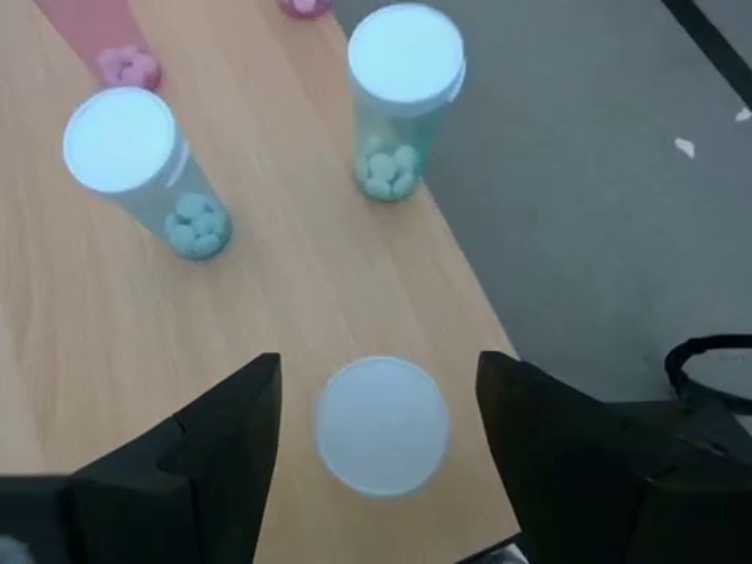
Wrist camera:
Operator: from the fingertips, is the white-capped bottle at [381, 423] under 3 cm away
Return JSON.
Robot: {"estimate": true}
